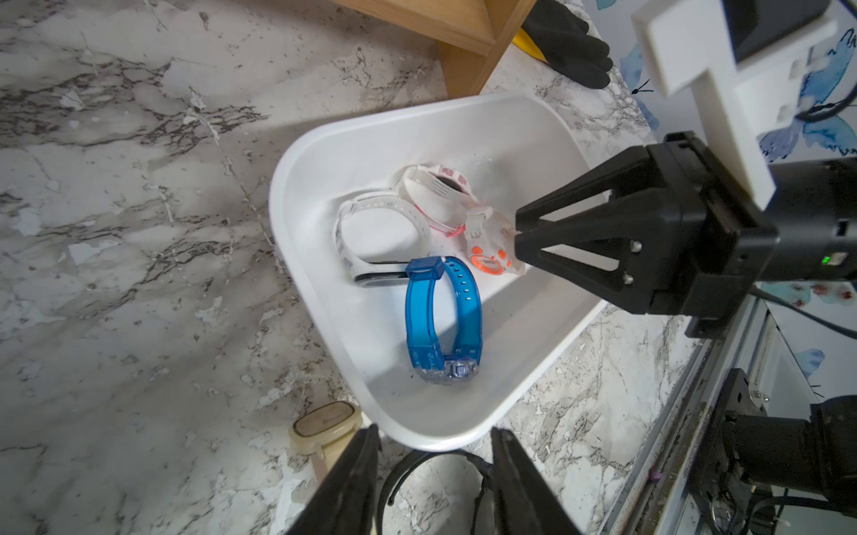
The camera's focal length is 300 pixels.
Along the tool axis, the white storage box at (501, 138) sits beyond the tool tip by 0.219 m.
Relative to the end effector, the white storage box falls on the right.
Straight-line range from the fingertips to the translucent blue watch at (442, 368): 0.079 m.
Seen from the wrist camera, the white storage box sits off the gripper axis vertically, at 0.068 m up.
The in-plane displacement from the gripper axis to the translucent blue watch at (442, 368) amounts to 0.006 m right and 0.037 m down.
